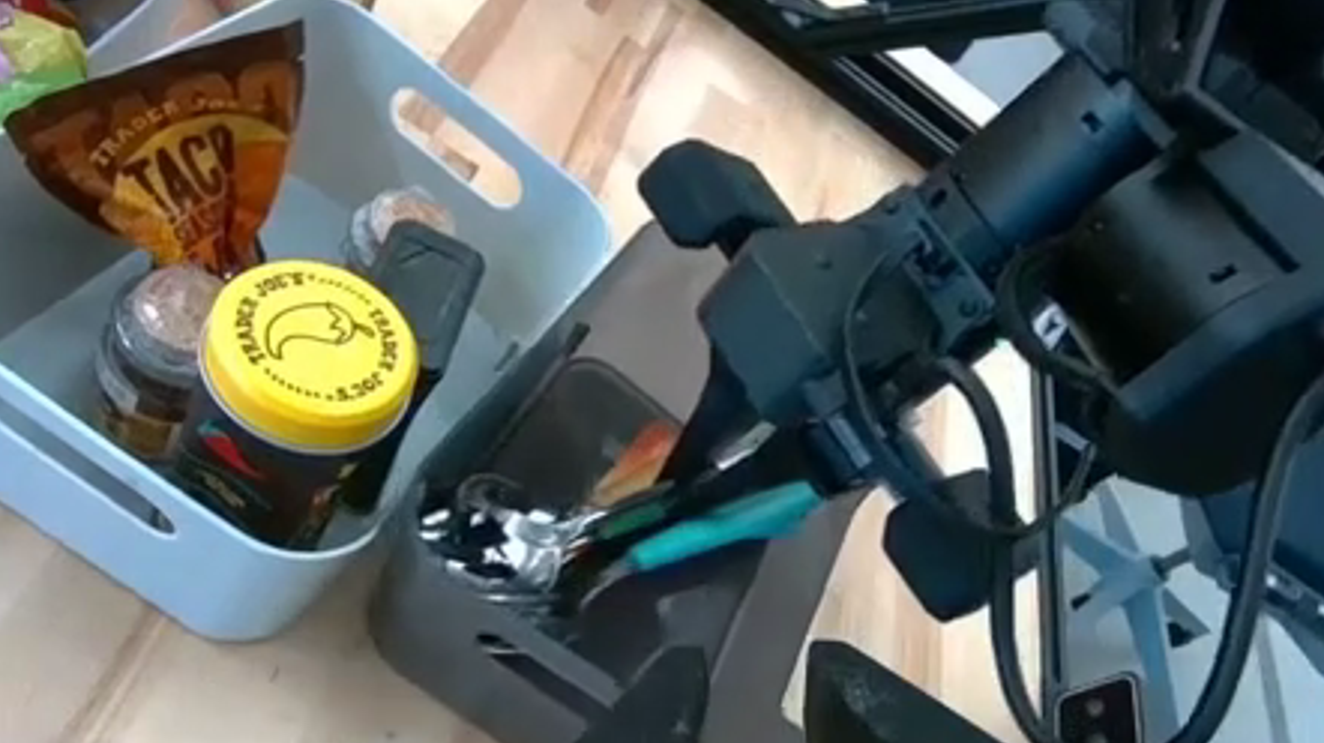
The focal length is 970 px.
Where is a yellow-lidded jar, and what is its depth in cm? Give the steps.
Pixel: (298, 408)
Edge pixels: (201, 375), (391, 430)
Apparent size = √((391 − 201)² + (430 − 375)²) = 198 px
Real size ≈ 4.3 cm
Depth = focal length × real size ÷ apparent size = 970 × 4.3 ÷ 198 = 21.1 cm
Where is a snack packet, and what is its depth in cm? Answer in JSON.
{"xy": [154, 145], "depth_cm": 25.8}
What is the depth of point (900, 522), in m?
0.300
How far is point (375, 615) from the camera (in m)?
0.304
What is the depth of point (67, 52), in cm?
27.4
